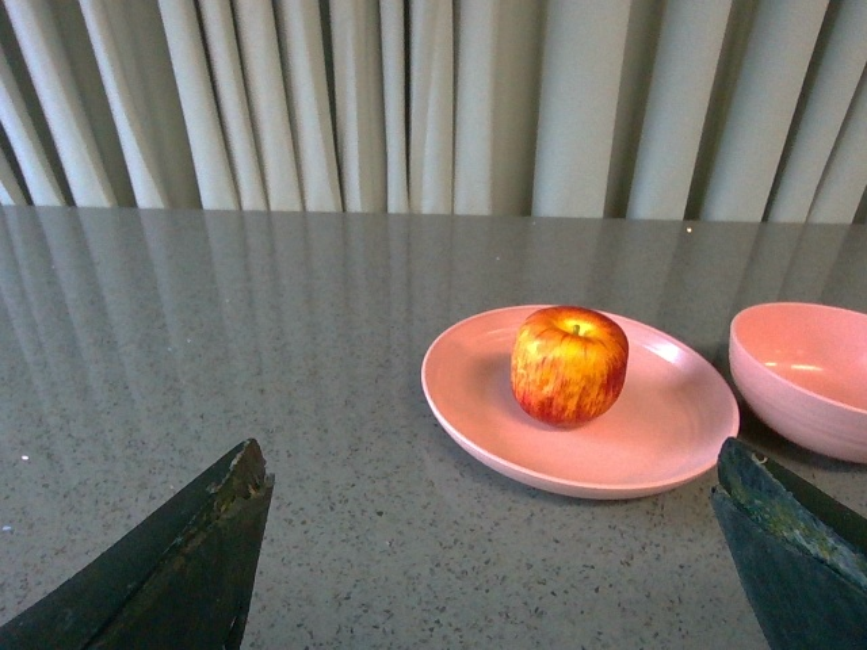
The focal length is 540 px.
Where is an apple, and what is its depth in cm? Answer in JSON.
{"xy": [569, 363], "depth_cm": 30.0}
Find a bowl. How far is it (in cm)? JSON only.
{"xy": [806, 371], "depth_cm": 38.3}
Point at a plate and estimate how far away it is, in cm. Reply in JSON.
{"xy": [650, 440], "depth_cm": 32.6}
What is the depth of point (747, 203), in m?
0.705
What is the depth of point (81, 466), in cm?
30.9
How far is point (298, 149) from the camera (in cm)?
69.9
